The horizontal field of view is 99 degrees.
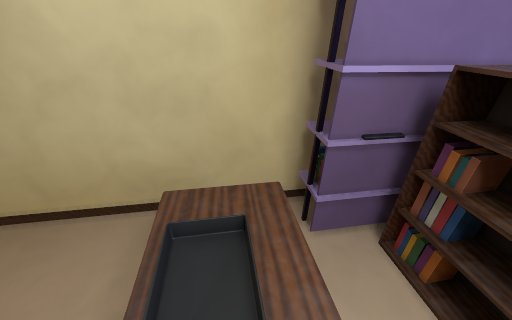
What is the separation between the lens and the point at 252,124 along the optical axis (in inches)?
67.16

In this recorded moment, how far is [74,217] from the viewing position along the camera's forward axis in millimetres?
1834

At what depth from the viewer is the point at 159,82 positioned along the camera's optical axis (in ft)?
4.758

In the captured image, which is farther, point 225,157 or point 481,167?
point 225,157

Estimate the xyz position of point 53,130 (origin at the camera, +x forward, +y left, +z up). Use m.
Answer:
(1.487, 1.366, 0.199)

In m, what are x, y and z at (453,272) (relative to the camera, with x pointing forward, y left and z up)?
(1.359, -1.218, -0.694)

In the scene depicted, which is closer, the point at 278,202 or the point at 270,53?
the point at 278,202

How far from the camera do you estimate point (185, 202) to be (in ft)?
3.443

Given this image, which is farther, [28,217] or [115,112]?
[28,217]

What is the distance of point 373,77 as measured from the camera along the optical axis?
118.6 cm

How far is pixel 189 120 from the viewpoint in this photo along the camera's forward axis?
1.608m

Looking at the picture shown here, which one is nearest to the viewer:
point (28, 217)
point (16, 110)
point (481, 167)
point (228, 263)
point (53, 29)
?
point (228, 263)

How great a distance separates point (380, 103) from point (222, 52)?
1.017m

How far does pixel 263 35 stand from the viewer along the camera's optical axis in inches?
55.76

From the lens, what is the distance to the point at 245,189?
3.755 feet

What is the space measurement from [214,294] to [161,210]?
0.480 m

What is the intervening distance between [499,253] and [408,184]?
526 mm

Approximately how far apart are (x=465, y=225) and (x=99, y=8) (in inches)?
91.00

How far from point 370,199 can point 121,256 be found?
72.58 inches

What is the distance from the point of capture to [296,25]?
1.420 metres

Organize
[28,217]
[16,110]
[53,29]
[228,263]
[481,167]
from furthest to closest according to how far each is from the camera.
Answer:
[28,217]
[16,110]
[53,29]
[481,167]
[228,263]

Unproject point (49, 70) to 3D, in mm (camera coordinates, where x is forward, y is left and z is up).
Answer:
(1318, 1235, 535)

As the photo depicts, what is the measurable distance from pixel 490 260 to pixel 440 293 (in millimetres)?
355
